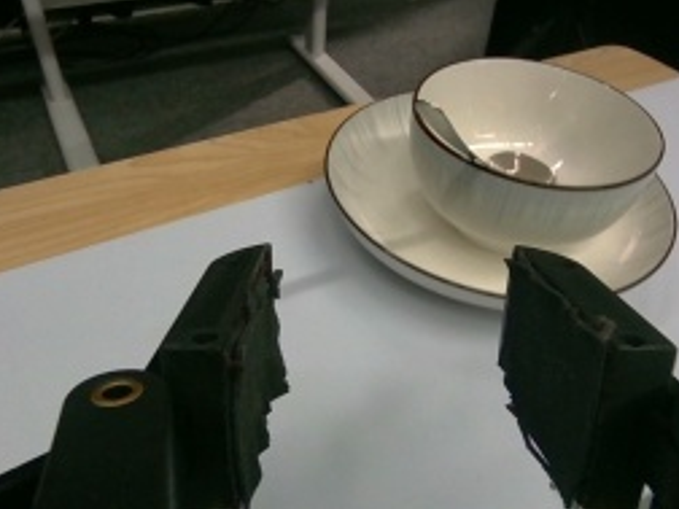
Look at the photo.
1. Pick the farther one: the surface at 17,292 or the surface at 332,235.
the surface at 332,235
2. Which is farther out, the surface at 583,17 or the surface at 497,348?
the surface at 583,17
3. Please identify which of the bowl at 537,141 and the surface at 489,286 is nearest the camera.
the surface at 489,286
